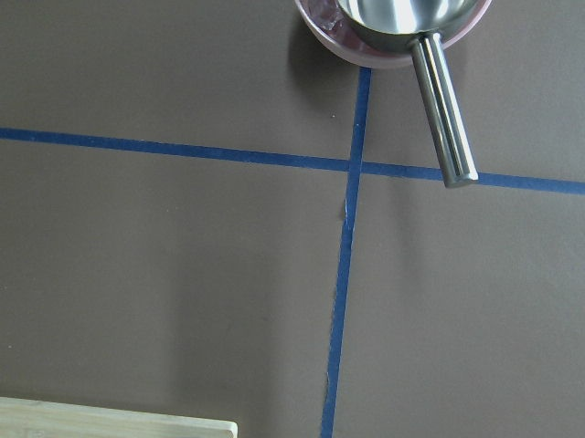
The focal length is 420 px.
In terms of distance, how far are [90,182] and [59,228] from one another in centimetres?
5.0

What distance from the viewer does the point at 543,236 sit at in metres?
0.348

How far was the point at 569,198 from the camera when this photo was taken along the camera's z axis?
347mm

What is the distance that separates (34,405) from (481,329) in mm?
384

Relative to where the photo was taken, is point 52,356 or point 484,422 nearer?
point 484,422

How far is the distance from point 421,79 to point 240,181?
172 millimetres

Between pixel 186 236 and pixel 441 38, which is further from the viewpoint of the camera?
pixel 186 236

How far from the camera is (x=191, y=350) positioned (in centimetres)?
36.5

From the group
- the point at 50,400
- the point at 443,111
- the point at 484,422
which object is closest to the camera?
the point at 443,111

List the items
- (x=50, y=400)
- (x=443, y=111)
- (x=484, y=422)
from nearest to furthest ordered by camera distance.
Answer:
(x=443, y=111), (x=484, y=422), (x=50, y=400)

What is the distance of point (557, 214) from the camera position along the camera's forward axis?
348mm

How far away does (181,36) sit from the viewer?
370mm

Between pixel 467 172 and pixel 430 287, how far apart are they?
0.142m

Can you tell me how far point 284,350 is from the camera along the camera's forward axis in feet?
1.180

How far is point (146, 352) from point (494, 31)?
0.404 metres

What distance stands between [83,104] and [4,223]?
0.129 m

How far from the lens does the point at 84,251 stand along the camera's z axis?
37.3 centimetres

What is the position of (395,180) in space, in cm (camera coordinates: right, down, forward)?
(8.6, -3.2, 35.6)

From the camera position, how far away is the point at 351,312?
357 mm

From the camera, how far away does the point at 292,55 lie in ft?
1.192

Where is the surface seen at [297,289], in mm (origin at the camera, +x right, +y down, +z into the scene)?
(3, 62, 360)

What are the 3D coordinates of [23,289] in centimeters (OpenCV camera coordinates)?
(-24.1, 6.4, 37.6)

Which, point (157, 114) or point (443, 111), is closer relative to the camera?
point (443, 111)
